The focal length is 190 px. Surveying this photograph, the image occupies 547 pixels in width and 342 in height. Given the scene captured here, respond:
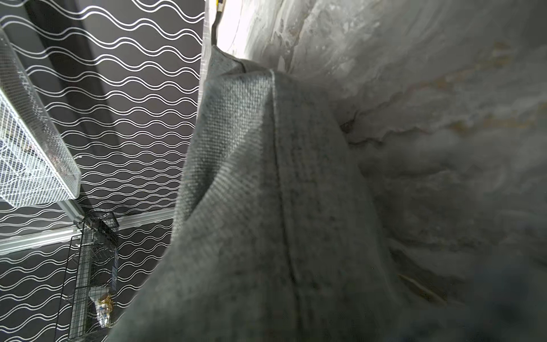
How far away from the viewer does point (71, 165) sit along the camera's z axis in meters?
0.50

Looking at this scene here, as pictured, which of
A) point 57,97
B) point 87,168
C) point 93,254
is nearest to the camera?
point 57,97

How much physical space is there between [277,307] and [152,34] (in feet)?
1.75

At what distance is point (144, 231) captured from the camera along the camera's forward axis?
0.87 m

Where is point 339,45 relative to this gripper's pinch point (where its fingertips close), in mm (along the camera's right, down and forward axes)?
(47, -122, 25)

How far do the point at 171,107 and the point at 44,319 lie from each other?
29.93 inches

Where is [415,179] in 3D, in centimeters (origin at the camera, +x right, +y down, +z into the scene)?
(7.2, 0.5, 9.1)

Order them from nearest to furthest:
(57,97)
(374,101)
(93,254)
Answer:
(374,101), (57,97), (93,254)

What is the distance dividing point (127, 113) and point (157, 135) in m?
0.10

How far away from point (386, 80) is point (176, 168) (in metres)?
0.77

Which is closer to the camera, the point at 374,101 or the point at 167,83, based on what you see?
the point at 374,101

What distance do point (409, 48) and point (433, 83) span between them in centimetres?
1.9

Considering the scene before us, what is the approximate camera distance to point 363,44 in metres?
0.11

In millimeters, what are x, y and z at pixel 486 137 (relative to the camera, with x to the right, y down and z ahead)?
(82, -10, 70)

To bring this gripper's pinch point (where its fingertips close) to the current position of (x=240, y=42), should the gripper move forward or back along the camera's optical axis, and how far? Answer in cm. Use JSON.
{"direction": "forward", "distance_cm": 15.1}

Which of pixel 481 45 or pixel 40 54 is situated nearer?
pixel 481 45

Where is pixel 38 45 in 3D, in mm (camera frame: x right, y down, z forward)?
(-440, -222, 370)

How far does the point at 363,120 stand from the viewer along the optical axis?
0.364 ft

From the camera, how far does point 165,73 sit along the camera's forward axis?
1.584 ft

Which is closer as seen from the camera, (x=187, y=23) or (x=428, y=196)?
(x=428, y=196)

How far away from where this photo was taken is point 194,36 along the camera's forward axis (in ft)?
1.45

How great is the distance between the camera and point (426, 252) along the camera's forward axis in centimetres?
9.0

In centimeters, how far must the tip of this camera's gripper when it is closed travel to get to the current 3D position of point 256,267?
4.3

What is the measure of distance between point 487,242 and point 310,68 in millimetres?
129

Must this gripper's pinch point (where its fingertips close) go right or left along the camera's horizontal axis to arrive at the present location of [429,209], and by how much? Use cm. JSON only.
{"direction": "right", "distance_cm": 7.5}

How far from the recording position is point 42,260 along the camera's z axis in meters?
0.70

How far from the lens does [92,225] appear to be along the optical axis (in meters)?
0.70
